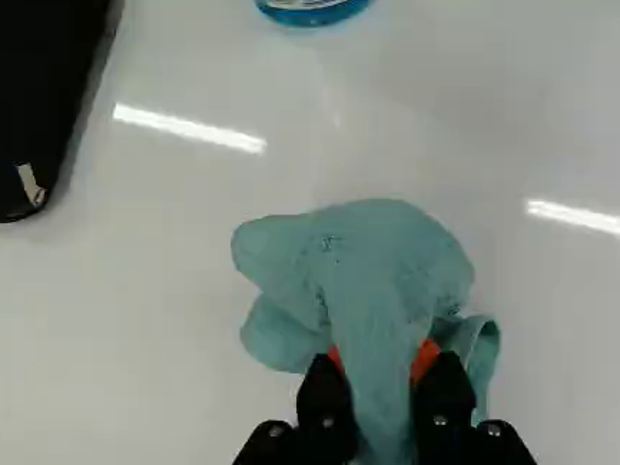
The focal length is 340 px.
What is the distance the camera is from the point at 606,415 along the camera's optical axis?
22.0 cm

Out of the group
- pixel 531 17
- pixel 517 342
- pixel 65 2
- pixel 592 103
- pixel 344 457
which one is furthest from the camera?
pixel 65 2

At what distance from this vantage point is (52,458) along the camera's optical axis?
0.285m

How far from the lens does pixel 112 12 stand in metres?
0.391

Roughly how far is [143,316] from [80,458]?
11.8 centimetres

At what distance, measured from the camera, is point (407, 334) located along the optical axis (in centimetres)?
11.1

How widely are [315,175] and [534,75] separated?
22.0cm

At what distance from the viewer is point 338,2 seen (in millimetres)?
324

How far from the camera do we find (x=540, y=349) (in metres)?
0.244

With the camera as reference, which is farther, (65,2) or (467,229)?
(65,2)

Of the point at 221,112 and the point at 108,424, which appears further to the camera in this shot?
the point at 221,112

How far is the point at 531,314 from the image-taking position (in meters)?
0.252

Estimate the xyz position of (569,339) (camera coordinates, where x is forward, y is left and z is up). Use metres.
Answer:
(0.241, -0.215, -0.087)

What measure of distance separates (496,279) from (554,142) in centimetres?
13.6

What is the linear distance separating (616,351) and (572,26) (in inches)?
11.79

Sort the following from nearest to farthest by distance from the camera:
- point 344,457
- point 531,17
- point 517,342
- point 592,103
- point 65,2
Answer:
point 344,457 → point 517,342 → point 592,103 → point 531,17 → point 65,2

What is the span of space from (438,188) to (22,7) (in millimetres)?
377

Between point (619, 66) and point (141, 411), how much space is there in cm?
51.6

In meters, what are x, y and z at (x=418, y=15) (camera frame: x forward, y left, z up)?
(0.334, -0.102, 0.201)

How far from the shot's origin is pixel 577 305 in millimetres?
246

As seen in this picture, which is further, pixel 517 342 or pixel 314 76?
pixel 314 76

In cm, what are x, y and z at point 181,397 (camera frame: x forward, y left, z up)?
(29.2, 10.5, -13.6)

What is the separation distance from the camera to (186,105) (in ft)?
1.167
